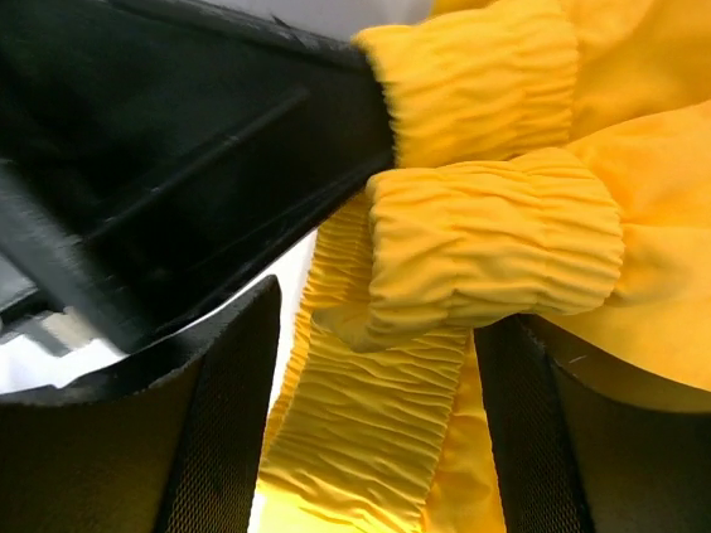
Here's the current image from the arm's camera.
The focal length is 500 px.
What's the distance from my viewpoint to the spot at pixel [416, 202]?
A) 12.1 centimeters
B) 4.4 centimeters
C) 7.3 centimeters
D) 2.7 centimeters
A

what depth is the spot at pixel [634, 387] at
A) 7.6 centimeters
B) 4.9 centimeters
A

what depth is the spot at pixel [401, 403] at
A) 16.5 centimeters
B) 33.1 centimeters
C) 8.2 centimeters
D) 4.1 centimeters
A

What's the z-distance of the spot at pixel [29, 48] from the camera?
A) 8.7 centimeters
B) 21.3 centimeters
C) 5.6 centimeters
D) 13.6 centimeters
A

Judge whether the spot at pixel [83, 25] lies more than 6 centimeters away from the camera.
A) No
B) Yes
B

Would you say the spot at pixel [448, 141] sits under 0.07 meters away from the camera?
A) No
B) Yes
A

